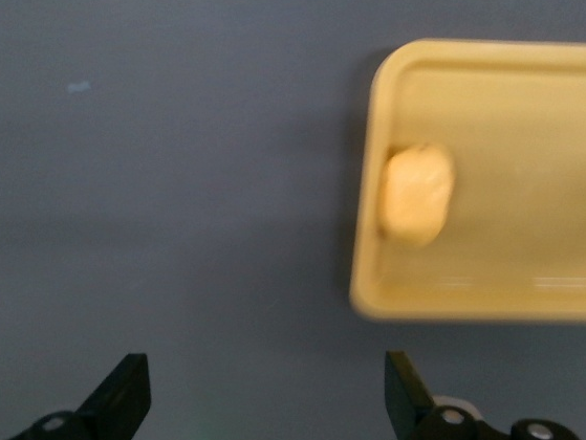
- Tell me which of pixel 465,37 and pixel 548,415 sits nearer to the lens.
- Depth-wise, of pixel 465,37 and pixel 548,415, the nearer is pixel 465,37.
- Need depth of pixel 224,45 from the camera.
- The distance between the lens and pixel 224,45 is 34.1 centimeters.
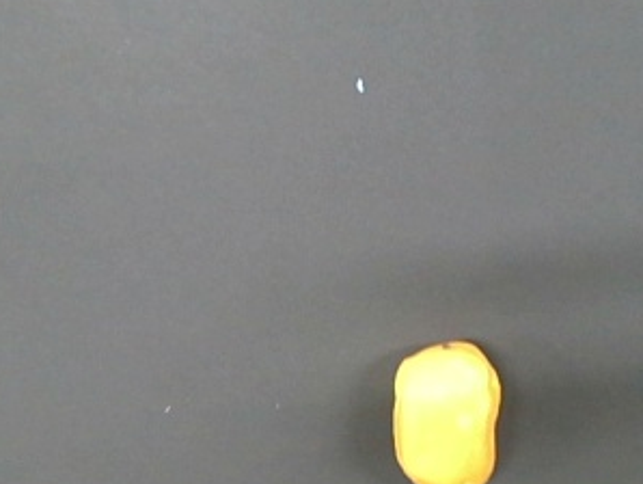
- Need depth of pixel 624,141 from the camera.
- The distance between the lens and pixel 624,141 is 46.4 centimeters.
